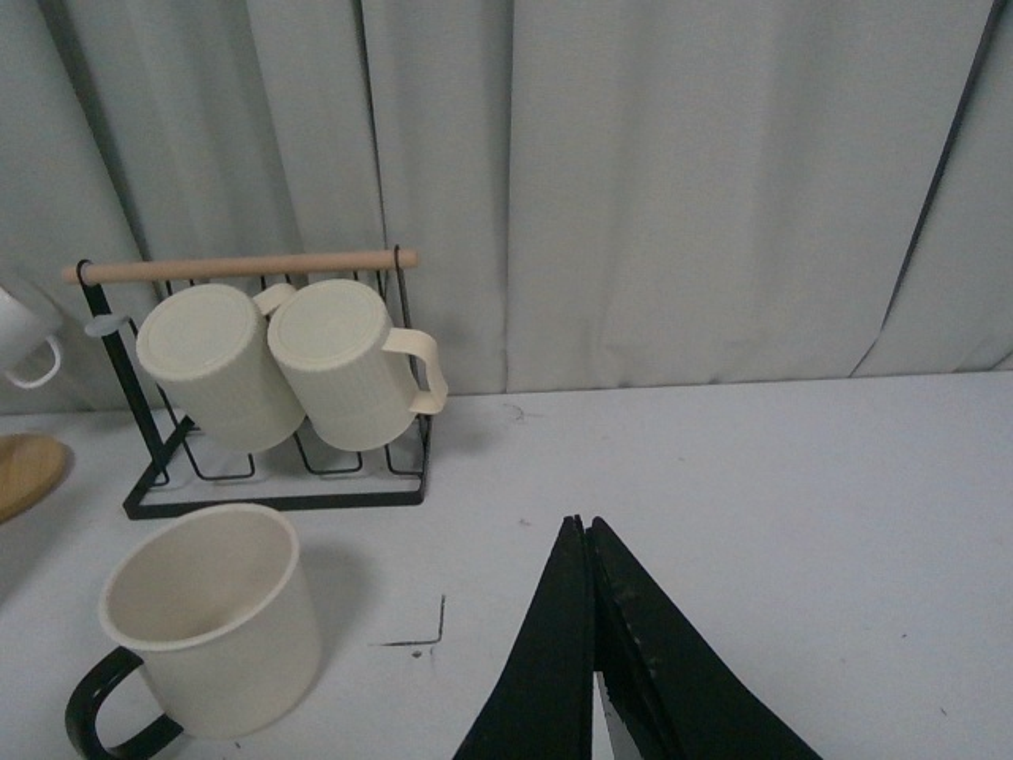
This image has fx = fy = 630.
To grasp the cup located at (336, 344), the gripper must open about 0.08 m.
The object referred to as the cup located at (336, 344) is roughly 0.11 m long.
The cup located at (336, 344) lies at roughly 0.38 m from the camera.
